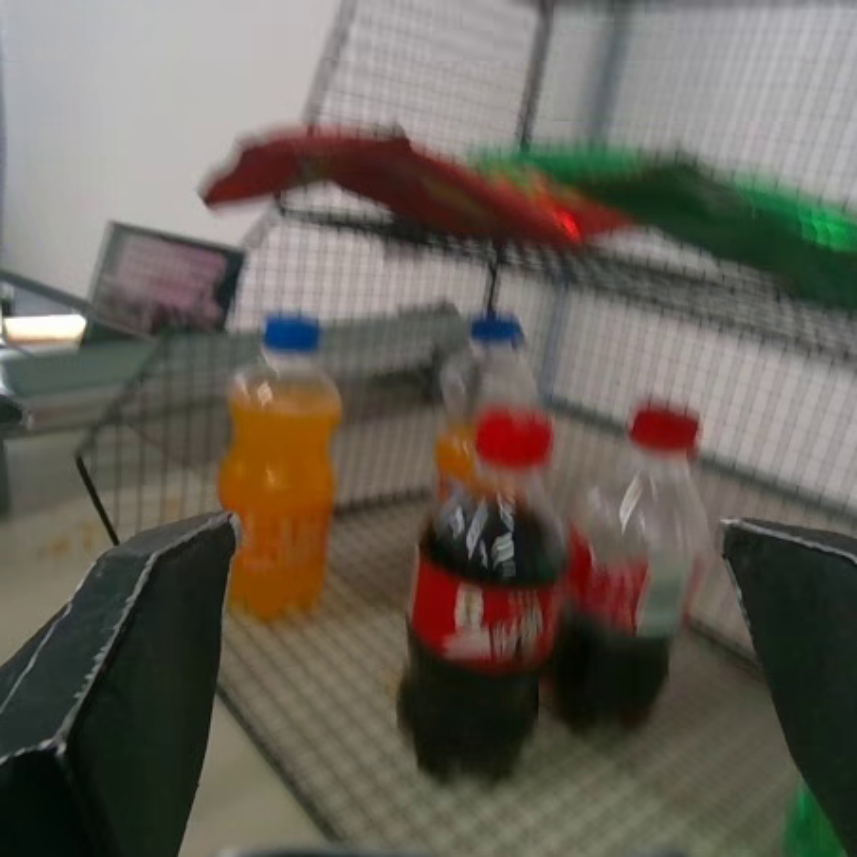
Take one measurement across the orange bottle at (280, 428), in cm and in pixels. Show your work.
Real size ≈ 15.6 cm
Endpoints: (266, 619), (289, 317)
Size in pixels = √((289 − 266)² + (619 − 317)²) = 303 px
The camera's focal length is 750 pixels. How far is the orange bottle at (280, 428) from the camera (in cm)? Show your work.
Distance from the camera = focal length × real size ÷ size in pixels = 750 × 15.6 ÷ 303 = 38.6 cm
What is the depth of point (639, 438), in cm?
31.9
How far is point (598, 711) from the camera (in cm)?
35.3
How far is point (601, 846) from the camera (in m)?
0.294
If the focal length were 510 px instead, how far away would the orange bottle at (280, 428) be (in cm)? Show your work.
Distance from the camera = focal length × real size ÷ size in pixels = 510 × 15.6 ÷ 303 = 26.3 cm
